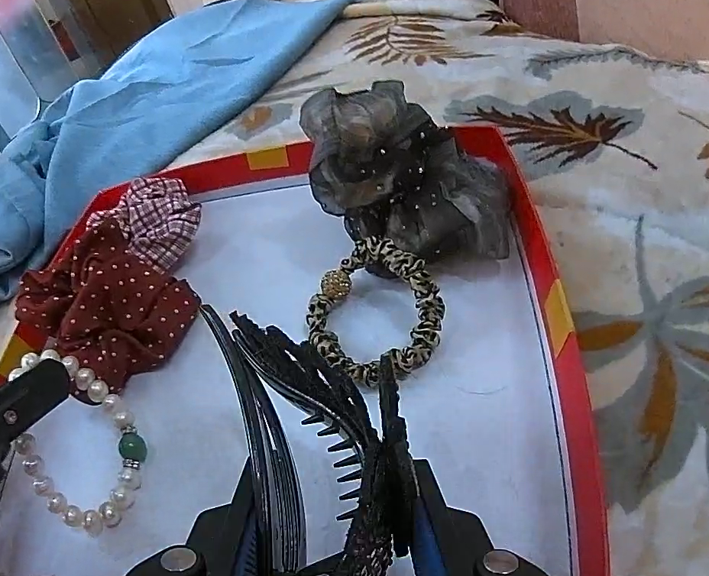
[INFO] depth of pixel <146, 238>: 230 millimeters
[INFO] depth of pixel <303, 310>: 208 millimeters
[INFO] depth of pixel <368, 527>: 94 millimeters
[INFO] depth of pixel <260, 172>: 279 millimeters
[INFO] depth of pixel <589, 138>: 274 millimeters
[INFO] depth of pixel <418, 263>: 181 millimeters
